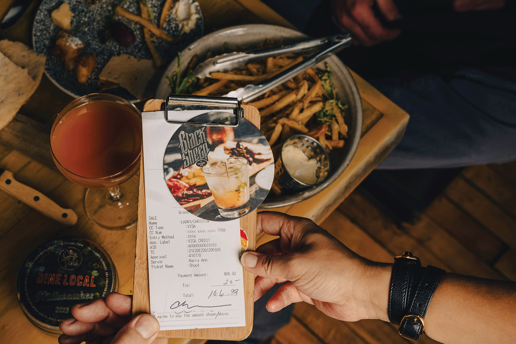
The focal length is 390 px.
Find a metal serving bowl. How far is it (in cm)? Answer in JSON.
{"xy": [338, 81], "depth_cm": 47.7}
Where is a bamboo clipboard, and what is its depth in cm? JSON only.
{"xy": [142, 260], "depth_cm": 33.9}
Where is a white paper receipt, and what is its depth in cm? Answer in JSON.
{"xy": [187, 247], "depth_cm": 34.0}
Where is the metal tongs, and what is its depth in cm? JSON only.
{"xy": [264, 53], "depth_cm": 46.2}
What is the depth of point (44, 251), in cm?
42.3
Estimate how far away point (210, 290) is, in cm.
33.8
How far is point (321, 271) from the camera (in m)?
0.36
